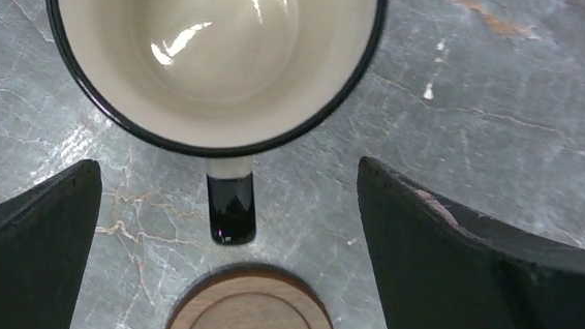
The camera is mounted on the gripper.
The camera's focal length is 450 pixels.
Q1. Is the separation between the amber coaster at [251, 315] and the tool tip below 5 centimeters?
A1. No

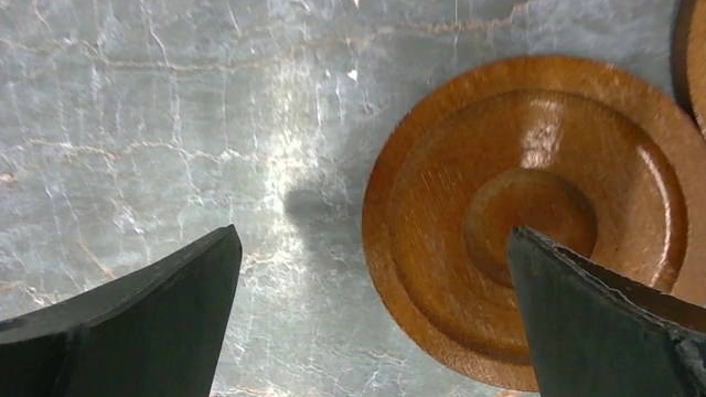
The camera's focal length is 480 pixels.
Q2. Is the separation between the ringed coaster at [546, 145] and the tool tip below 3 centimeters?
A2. No

